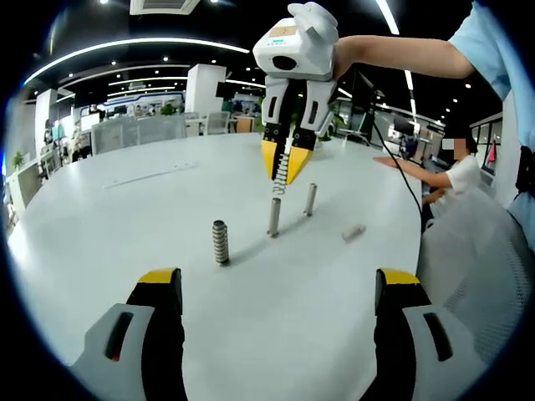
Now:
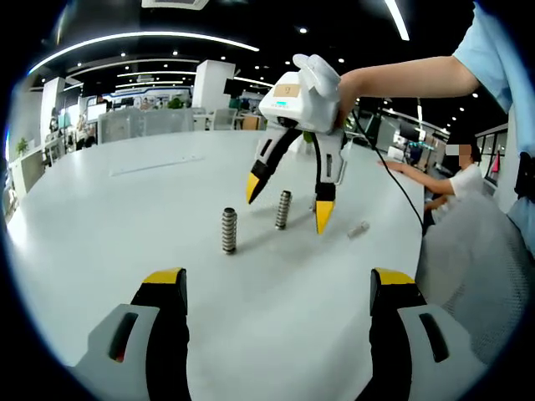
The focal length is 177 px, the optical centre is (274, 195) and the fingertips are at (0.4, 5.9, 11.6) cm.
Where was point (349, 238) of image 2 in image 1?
[345, 242]
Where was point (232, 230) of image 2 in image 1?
[224, 242]
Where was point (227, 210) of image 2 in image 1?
[217, 223]
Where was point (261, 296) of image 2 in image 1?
[256, 306]
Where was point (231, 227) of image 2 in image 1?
[222, 240]
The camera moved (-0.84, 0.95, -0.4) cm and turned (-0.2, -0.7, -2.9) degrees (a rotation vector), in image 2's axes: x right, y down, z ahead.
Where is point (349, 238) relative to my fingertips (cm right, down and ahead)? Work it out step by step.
Match in image 1: (345, 242)
Lens distortion: small
With the camera's turn undone = (345, 242) rotated by (0.2, 0.7, 2.9) degrees = (345, 245)
Parallax in y = 245 - 238 = 7 px, too small to triangulate
Depth by eye ~ 25.1 cm
Right of the camera ~ 11.5 cm
Down from the camera ~ 6.7 cm
From the fingertips = (right, down, depth) - fingertips = (11.5, 6.7, 25.1) - (0.4, 5.9, 11.6) = (11.1, 0.8, 13.5) cm
Would the fingertips close on that exact spot? no
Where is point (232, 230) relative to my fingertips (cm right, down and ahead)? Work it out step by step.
Match in image 1: (224, 242)
Lens distortion: small
With the camera's turn undone = (224, 242) rotated by (0.2, 0.7, 2.9) degrees = (224, 239)
Parallax in y = 239 - 230 = 9 px, too small to triangulate
Depth by eye ~ 17.9 cm
Right of the camera ~ -4.4 cm
Down from the camera ~ 3.7 cm
From the fingertips = (right, down, depth) - fingertips = (-4.4, 3.7, 17.9) - (0.4, 5.9, 11.6) = (-4.8, -2.2, 6.3) cm
Would the fingertips close on that exact spot? no
